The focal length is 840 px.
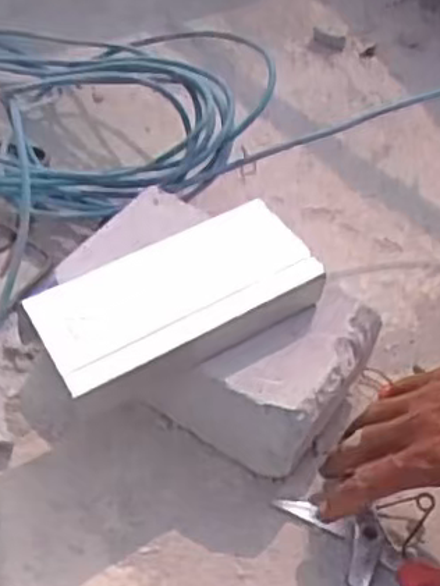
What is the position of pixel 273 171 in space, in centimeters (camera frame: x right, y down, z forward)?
(4.7, -10.7, 75.0)

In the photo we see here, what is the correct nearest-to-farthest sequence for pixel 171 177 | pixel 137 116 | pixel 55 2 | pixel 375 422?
pixel 375 422 → pixel 171 177 → pixel 137 116 → pixel 55 2

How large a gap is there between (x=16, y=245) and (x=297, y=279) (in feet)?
0.79

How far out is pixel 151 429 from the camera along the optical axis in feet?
1.87

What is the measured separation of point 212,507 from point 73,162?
0.35 m

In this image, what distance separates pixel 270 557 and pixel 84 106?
442 mm

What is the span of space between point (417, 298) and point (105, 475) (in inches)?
11.20

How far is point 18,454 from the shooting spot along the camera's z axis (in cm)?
55.5

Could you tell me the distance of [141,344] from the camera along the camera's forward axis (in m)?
0.49

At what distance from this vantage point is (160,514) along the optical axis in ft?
1.77

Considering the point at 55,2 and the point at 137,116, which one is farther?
the point at 55,2

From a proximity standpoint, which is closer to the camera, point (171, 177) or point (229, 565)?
point (229, 565)

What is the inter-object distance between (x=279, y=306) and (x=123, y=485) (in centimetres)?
15.6

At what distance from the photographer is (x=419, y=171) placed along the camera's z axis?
765mm

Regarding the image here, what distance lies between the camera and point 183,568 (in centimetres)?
51.8

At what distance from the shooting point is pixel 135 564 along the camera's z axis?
516 millimetres

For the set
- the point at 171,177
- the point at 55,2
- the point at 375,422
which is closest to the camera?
the point at 375,422

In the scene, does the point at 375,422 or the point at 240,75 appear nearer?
the point at 375,422

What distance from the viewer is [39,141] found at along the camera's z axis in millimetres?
743

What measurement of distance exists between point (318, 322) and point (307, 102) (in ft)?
1.11

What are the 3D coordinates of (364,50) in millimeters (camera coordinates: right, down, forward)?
(146, -246, 866)

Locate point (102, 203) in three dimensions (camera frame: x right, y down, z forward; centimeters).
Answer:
(-9.4, -7.1, 66.5)

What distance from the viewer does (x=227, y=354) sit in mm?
521
